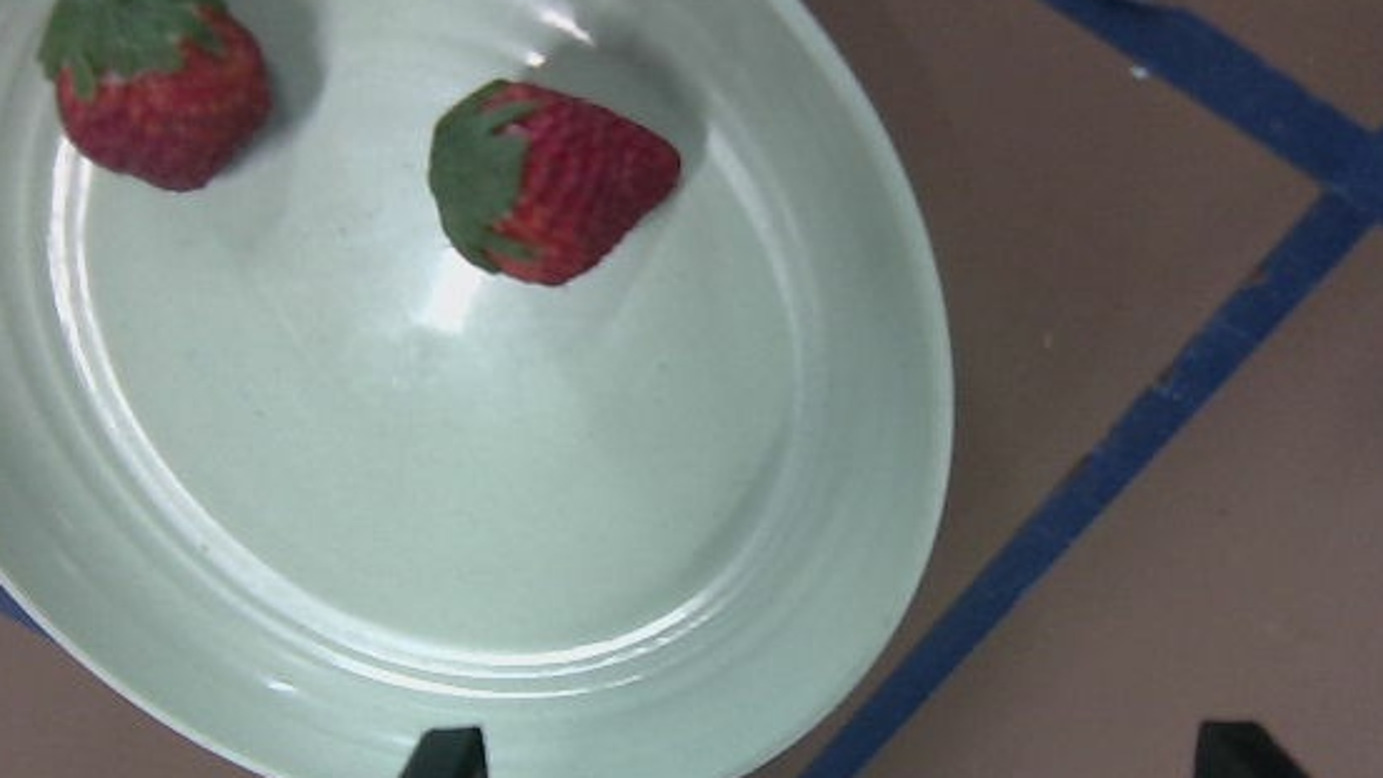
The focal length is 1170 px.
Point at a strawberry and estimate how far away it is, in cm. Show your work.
Location: (163, 91)
Edges: (77, 147), (222, 2)
Size in the image = √((222 - 77)² + (147 - 2)²) = 205 px
True size ≈ 3.1 cm
Distance from the camera = focal length · true size / size in the image = 1170 · 3.1 / 205 = 17.7 cm
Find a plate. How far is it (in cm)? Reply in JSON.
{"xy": [341, 491], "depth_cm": 23.4}
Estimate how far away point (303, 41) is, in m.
0.190
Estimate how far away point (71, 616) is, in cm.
24.1
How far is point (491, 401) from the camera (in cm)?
21.8
